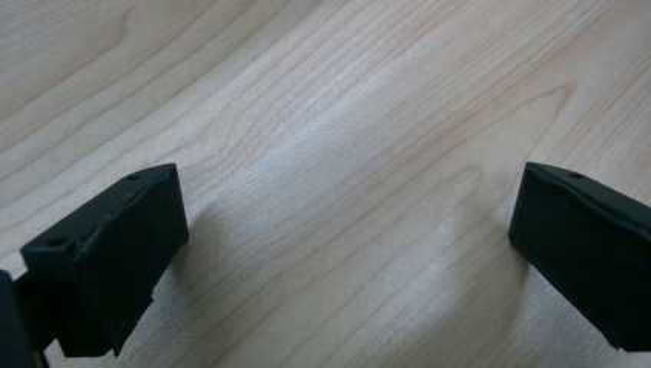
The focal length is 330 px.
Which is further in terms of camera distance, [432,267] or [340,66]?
[340,66]

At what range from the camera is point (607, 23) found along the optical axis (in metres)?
0.130

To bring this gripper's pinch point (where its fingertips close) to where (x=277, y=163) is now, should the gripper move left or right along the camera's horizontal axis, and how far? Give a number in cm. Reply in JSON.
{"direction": "left", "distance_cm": 2.5}

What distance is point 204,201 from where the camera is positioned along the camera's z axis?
0.100m

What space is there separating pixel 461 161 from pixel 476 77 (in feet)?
0.117

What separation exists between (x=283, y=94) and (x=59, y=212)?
0.078 metres

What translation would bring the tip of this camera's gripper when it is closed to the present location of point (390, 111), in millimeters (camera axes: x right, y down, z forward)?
(12, -27, 1)

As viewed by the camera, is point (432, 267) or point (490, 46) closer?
point (432, 267)

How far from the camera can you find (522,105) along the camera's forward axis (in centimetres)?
11.5

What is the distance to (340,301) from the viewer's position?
0.090 metres

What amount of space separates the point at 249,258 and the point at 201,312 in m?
0.018

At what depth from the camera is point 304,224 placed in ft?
0.321

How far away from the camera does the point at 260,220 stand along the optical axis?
98 mm

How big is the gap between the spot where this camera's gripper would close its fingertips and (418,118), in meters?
0.032

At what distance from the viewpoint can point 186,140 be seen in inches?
4.25

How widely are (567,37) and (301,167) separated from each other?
115 millimetres

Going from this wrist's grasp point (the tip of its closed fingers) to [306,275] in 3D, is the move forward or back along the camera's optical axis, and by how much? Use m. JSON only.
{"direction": "back", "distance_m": 0.019}

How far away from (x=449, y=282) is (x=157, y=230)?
0.247ft

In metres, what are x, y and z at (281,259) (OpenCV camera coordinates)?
(-0.012, 0.021, 0.094)

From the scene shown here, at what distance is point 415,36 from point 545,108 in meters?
0.053

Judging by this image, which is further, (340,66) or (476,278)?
(340,66)

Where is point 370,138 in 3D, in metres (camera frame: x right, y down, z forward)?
(0.015, -0.015, 0.109)

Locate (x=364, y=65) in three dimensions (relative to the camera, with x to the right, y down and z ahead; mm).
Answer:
(14, -43, 120)

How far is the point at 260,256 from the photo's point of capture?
9.4cm

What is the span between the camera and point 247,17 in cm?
12.8
